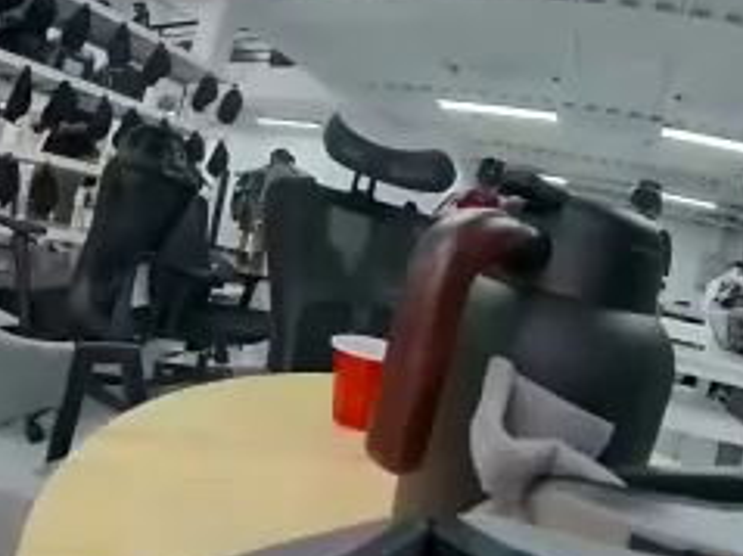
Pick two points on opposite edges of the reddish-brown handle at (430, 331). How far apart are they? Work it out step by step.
Actual size ≈ 10.8 cm
Edges: (368, 440), (500, 212)
Apparent size = sqrt((500 - 368)^2 + (440 - 212)^2) = 263 px
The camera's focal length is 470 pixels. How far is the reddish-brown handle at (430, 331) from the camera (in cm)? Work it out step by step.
Distance = focal length * actual size / apparent size = 470 * 10.8 / 263 = 19.3 cm
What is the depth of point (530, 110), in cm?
445.5
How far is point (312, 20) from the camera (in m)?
3.970
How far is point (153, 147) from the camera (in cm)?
147.4
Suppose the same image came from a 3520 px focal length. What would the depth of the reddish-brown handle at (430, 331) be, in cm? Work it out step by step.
Distance = focal length * actual size / apparent size = 3520 * 10.8 / 263 = 144.5 cm
